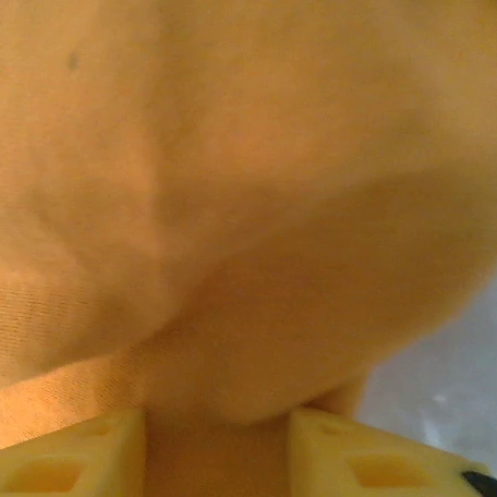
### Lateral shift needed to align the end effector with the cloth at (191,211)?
left by 5 mm

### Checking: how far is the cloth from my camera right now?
~86 mm

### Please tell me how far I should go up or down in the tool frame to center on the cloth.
up by 45 mm

